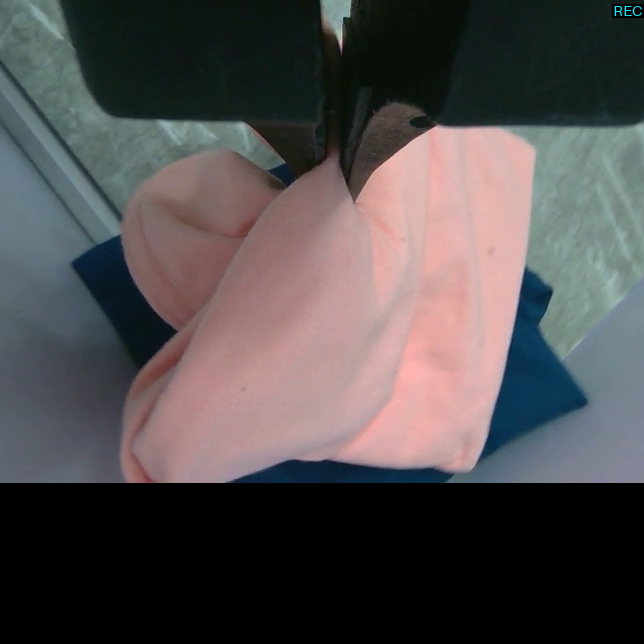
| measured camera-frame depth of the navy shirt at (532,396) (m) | 0.239 |
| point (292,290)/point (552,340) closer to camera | point (292,290) |
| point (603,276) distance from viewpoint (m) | 0.287 |
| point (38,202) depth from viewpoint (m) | 0.241 |
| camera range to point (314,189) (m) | 0.111 |
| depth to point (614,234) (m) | 0.293 |
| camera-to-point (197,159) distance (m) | 0.162 |
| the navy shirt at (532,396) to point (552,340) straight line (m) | 0.058 |
